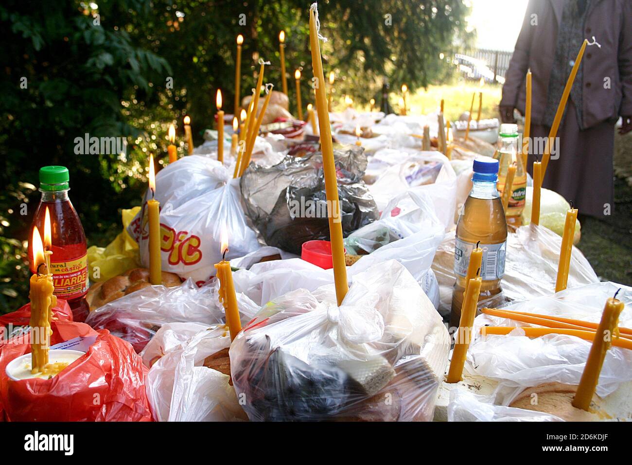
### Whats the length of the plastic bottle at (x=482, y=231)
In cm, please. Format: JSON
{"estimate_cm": 22.2}

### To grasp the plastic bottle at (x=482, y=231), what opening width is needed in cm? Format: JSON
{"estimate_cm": 6.5}

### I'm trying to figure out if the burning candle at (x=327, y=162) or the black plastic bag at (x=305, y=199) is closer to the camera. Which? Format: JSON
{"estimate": "burning candle"}

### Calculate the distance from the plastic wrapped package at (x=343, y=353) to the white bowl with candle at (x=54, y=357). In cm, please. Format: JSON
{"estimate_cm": 31.1}

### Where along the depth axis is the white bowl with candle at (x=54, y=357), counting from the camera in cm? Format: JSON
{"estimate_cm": 90.0}

